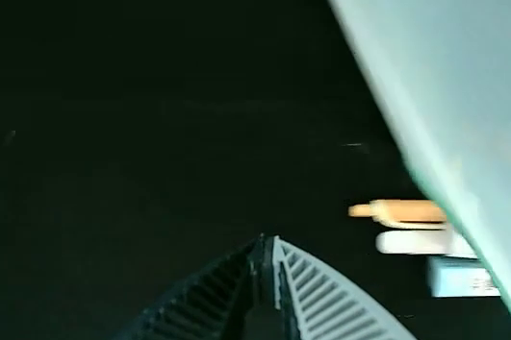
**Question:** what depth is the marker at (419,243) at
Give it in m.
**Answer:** 0.223 metres

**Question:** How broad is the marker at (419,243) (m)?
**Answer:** 0.012 metres

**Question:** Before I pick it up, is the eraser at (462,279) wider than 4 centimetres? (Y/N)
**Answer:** N

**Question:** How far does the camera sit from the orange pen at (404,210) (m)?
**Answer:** 0.218 metres

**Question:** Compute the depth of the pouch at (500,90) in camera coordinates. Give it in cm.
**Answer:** 20.6 centimetres

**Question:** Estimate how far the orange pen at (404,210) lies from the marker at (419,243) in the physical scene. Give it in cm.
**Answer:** 2.0 centimetres

